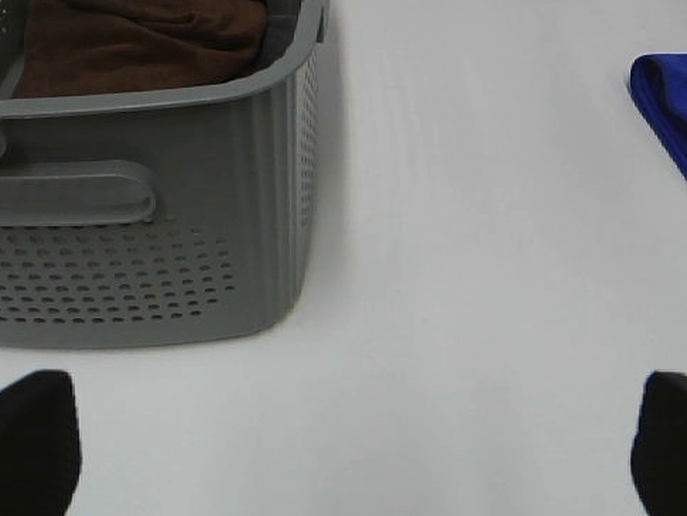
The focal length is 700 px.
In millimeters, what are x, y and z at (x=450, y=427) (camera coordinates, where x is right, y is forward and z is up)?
(58, 381, -92)

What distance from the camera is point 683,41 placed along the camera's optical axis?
60.8cm

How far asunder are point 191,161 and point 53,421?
191 millimetres

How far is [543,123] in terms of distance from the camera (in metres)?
0.538

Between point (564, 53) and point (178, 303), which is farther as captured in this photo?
point (564, 53)

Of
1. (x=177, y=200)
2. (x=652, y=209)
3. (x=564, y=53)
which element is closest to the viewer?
(x=177, y=200)

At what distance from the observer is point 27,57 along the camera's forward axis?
565mm

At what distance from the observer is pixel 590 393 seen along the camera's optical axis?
1.291ft

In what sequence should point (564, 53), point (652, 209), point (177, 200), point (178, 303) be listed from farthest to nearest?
point (564, 53) → point (652, 209) → point (178, 303) → point (177, 200)

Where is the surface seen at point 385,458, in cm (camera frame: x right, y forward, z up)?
(2.2, 37.0, -10.5)

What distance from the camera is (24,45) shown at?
0.578 metres

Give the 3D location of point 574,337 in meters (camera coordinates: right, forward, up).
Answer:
(0.138, 0.417, -0.047)

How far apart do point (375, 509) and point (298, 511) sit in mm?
38

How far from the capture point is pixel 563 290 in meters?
0.439

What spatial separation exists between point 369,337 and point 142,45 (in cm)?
29.8

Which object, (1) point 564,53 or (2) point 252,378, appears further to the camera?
(1) point 564,53

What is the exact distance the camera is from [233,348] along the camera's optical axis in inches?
16.21

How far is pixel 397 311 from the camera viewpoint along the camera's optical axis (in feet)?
1.403

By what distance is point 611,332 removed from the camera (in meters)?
0.419

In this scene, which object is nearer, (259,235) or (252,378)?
(259,235)

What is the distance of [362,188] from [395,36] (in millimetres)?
190

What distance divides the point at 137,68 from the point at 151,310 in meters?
0.247

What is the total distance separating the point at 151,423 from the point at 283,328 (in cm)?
9.0
